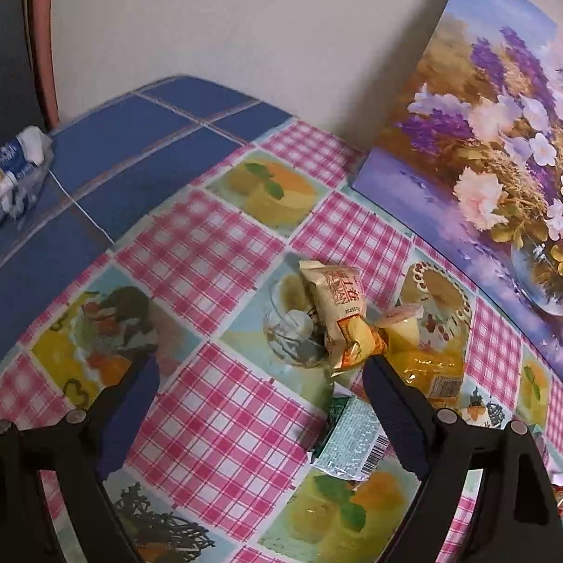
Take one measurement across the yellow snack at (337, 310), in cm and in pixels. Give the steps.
Actual size ≈ 4.0 cm
Edge pixels: (319, 317), (365, 302)
Size in the image = √((365 - 319)² + (317 - 302)²) = 48 px
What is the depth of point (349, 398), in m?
0.197
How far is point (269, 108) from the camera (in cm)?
43.8
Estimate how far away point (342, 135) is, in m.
0.413
